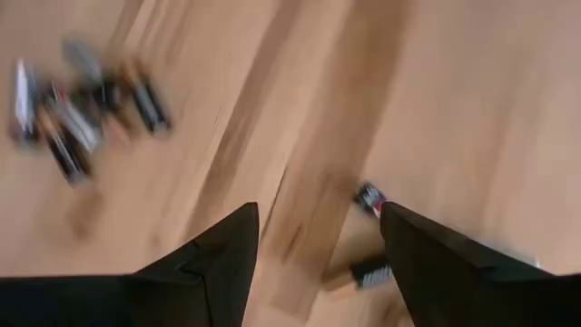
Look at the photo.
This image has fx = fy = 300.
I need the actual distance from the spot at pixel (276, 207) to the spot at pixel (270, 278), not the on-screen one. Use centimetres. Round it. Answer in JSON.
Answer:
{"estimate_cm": 4}
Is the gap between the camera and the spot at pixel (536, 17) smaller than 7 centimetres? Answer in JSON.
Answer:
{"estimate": false}
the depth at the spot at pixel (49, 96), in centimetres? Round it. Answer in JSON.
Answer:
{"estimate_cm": 18}
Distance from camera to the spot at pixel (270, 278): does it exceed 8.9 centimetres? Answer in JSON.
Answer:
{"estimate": true}
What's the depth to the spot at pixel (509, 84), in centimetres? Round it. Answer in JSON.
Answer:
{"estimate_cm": 17}
